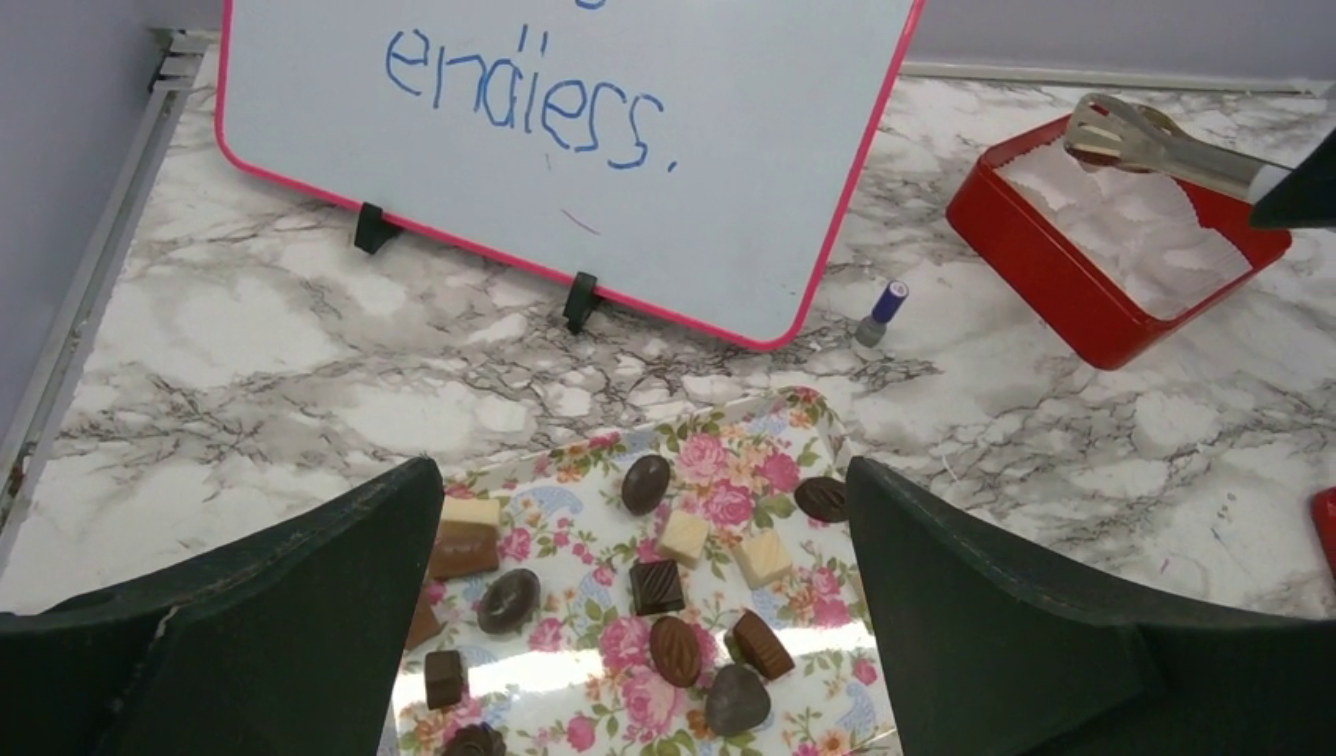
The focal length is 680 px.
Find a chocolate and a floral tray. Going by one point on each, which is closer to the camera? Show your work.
Chocolate: pixel (675, 649), depth ~ 34.9 cm
Floral tray: pixel (717, 459), depth ~ 42.2 cm
Depths: 34.9 < 42.2
Closer: chocolate
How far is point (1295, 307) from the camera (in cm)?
55.6
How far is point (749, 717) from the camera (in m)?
0.332
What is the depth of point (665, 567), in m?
0.369
